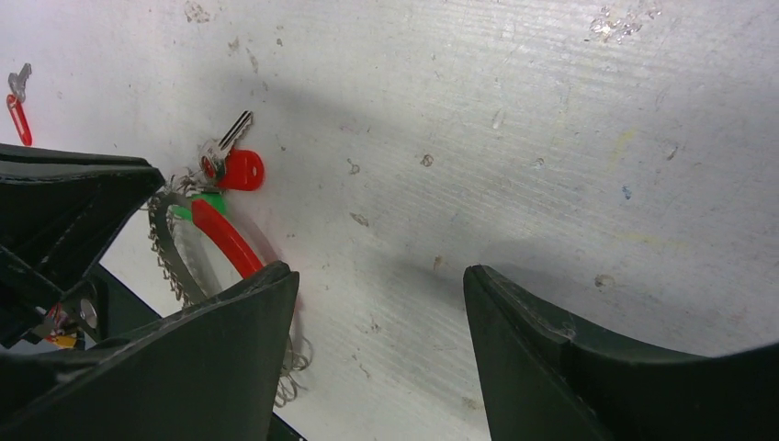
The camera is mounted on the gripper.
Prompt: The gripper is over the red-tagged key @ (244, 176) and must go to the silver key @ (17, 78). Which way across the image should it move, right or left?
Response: left

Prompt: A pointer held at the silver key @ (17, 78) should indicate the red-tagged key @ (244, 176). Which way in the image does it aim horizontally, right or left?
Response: right

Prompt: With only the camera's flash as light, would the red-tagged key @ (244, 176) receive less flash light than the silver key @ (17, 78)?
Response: no

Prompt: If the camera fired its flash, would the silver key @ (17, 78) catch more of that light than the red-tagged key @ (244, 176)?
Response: no

